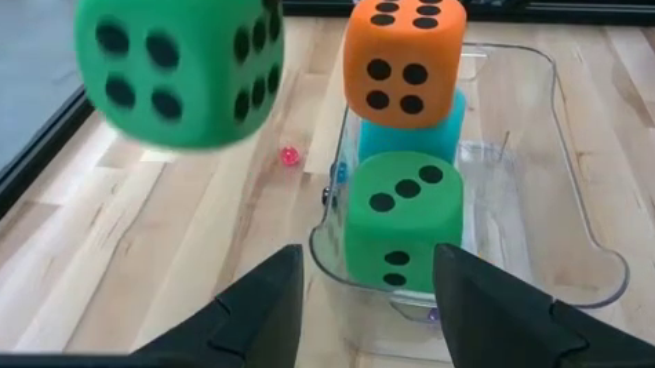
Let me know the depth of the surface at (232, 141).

20.8 centimetres.

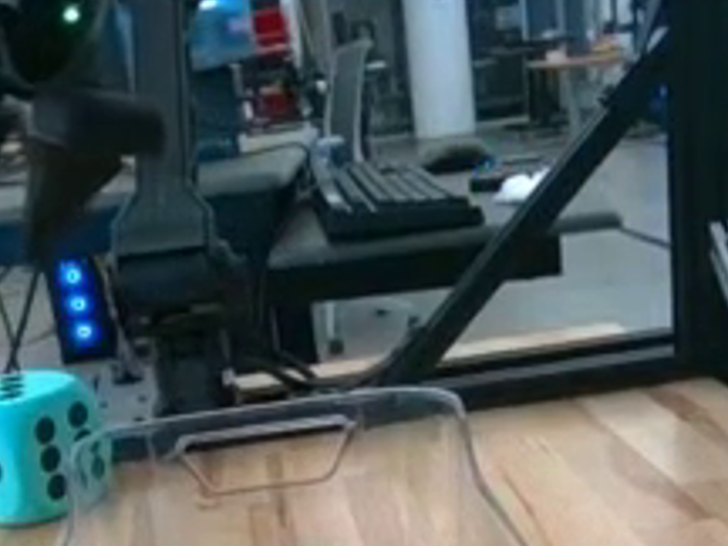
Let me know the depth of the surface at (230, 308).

76.2 centimetres.

